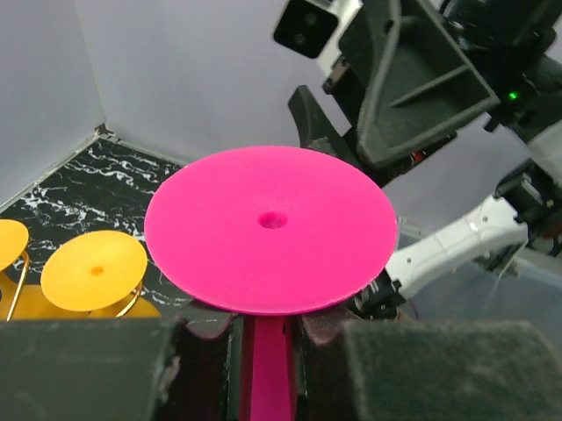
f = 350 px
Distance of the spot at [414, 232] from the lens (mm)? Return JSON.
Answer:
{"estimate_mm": 796}
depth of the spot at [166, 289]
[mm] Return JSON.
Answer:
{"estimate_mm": 628}
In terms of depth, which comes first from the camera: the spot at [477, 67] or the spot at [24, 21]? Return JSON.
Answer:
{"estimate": "spot at [477, 67]"}
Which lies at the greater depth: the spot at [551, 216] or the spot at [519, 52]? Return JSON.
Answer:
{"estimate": "spot at [551, 216]"}
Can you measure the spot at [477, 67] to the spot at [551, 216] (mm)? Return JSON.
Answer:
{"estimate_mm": 312}
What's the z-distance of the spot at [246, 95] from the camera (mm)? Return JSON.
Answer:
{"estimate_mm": 715}
